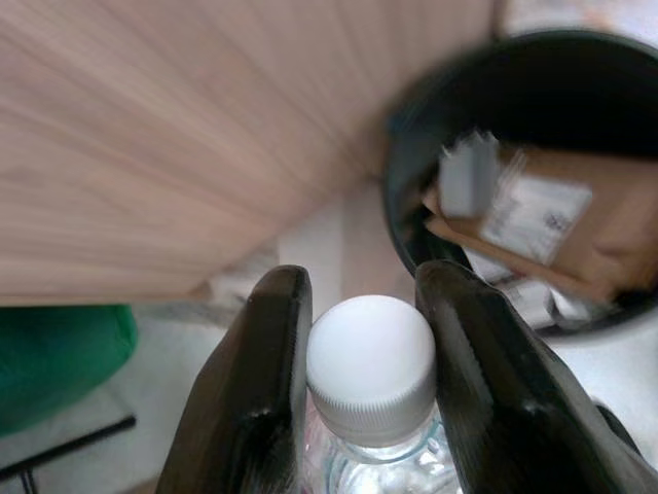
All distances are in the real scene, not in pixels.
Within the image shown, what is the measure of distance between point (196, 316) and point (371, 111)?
1.773ft

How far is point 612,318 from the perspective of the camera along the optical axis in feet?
1.12

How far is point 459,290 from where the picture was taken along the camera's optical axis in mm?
77

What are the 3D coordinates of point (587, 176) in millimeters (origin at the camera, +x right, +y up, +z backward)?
(258, 70, -419)

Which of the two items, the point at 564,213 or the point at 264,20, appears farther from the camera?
the point at 564,213

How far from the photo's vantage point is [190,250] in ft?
1.59

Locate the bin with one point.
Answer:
(576, 103)

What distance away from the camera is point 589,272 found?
376 millimetres

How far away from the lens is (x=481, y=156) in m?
0.49

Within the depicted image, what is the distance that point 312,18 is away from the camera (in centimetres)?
26.7

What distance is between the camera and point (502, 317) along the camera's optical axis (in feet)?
0.22

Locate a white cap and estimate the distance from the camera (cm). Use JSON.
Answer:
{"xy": [370, 366], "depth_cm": 8.0}

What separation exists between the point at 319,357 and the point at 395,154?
331 mm

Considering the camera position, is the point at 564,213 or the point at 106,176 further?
the point at 564,213

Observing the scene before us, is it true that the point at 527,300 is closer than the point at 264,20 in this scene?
No

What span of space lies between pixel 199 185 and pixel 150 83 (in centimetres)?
13.3

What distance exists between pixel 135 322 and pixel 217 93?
689mm

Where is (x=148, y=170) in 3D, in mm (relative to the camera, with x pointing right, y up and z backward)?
(-141, 57, -313)

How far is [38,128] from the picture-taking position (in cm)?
23.0
